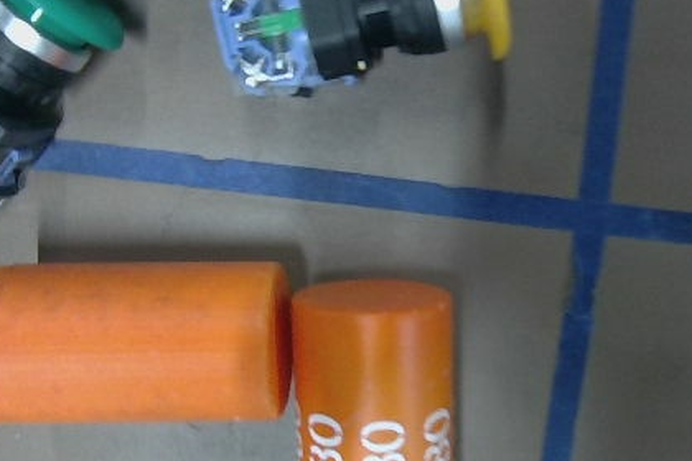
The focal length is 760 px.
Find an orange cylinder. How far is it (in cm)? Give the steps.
Location: (63, 341)
Endpoints: (123, 263), (125, 420)
Size in pixels = sqrt((125 - 123)**2 + (420 - 263)**2) = 157 px
True size ~ 4.4 cm
Depth = focal length * true size / size in pixels = 760 * 4.4 / 157 = 21.3 cm
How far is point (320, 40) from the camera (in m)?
0.204
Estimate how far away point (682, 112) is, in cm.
23.7
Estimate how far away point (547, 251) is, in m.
0.245
